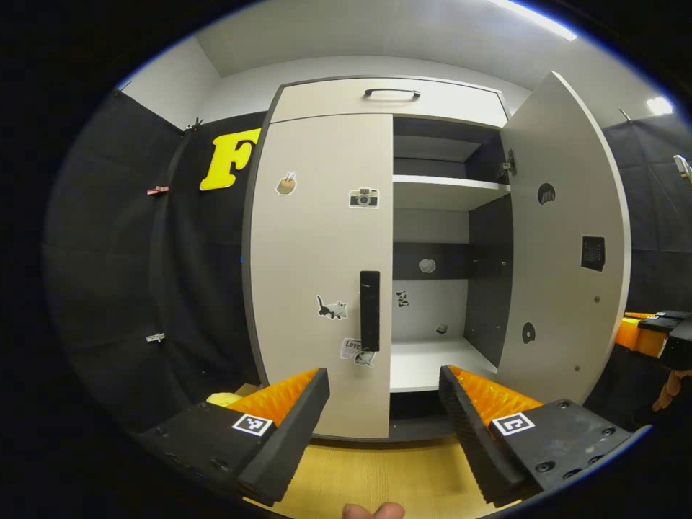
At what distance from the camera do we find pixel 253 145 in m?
0.802

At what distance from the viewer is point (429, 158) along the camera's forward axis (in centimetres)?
64.2

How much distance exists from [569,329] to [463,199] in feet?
1.364

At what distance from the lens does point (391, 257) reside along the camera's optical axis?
1.239 feet

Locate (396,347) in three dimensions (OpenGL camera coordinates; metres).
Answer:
(0.139, -0.296, -0.632)

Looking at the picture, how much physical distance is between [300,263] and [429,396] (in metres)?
0.610

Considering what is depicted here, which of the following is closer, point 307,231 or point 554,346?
point 554,346

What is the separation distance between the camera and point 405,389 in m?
0.414

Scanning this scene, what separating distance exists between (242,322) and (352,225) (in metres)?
0.731

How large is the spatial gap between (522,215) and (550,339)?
25.1 centimetres

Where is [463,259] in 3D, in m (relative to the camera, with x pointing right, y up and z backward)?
(0.362, 0.000, -0.662)

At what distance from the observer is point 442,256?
669 millimetres

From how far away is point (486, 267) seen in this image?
20.28 inches

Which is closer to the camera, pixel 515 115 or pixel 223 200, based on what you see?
pixel 515 115

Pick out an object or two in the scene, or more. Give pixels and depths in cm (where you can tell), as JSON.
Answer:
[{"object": "matt dark handle", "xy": [370, 310], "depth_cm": 35.0}, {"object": "floor", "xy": [383, 476]}]

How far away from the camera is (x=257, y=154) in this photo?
0.400 m

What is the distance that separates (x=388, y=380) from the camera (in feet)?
1.282

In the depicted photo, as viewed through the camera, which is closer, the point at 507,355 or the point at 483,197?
the point at 507,355
